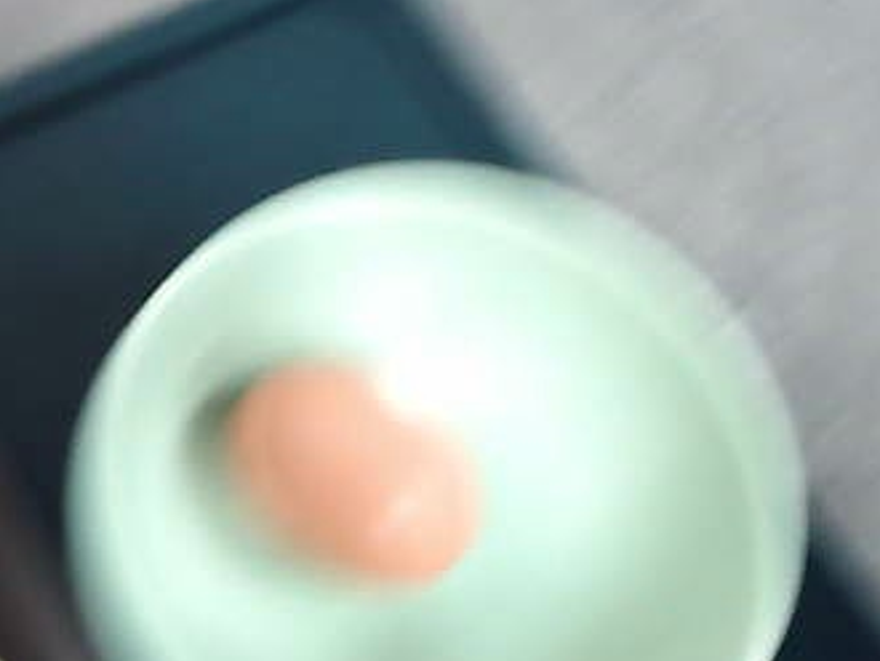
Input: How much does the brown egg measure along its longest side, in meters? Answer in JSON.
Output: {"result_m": 0.06}
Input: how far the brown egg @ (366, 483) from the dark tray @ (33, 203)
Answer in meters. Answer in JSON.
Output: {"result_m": 0.11}
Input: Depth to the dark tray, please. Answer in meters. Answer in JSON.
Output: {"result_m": 0.31}
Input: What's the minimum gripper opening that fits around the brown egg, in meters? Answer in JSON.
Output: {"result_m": 0.04}
